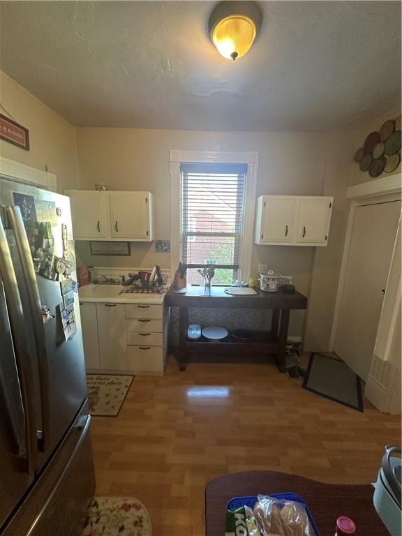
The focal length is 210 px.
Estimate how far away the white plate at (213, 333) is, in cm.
260.5
